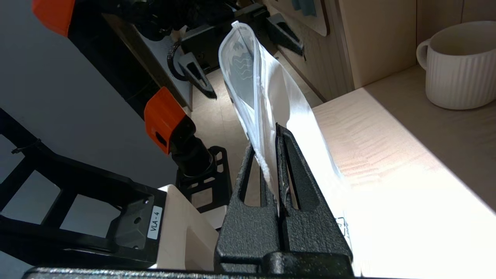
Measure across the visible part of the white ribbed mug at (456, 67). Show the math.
Physical size: about 12.4 cm
Endpoints: (456, 25), (456, 109)
Size in pixels = 109 - 25 = 84 px
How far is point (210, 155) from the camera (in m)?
0.67
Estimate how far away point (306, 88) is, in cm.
200.6
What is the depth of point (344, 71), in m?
1.17
